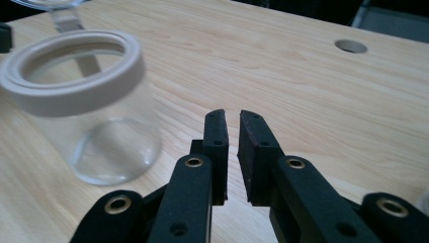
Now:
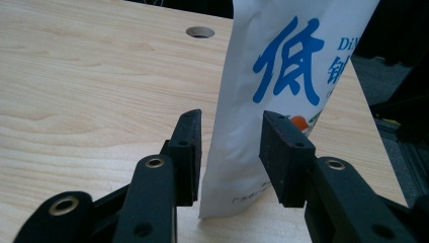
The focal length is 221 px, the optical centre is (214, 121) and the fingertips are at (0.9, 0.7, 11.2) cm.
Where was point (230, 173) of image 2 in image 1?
out of view
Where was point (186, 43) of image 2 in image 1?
[338, 56]
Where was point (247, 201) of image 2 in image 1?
out of view
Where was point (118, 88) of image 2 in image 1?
[282, 94]
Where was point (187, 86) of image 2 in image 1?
[352, 103]
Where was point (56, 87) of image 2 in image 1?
[225, 84]
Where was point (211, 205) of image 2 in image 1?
out of view
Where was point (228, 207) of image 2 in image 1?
out of view
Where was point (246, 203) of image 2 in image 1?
out of view
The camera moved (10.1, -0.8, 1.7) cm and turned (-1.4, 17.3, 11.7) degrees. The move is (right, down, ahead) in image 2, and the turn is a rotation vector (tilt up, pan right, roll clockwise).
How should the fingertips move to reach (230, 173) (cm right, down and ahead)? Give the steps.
Same point in image 1: out of view, so can't triangulate
Depth ~ 12.7 cm
Right of the camera = (x - centre x) * depth / focal length = (230 - 214) * 12.7 / 221 = 0.9 cm
Down from the camera = (y - centre y) * depth / focal length = (173 - 121) * 12.7 / 221 = 3.0 cm
Offset = (right, down, depth) - fingertips = (0.9, 3.0, 12.7) - (0.9, 0.7, 11.2) = (0.0, 2.3, 1.5) cm
Between the fingers? no
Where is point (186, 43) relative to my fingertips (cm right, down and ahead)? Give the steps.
Same point in image 1: (338, 56)
Lens distortion: small
Without the rotation = (338, 56) rotated by (1.4, -17.3, -11.7) degrees = (248, 42)
Disparity in x = 248 - 186 = 62 px
Pixels from centre = 248 - 214 = 34 px
Depth = (focal length * move right - pixels from centre * move ahead) / disparity = (221 * 10.1 - 34 * 1.7) / 62 = (2232.1 - 57.8) / 62 = 2174.3 / 62 = 35.1 cm
Right of the camera ~ -4.4 cm
Down from the camera ~ -12.5 cm
Offset = (right, down, depth) - fingertips = (-4.4, -12.5, 35.1) - (0.9, 0.7, 11.2) = (-5.3, -13.2, 23.9) cm
Between the fingers? no
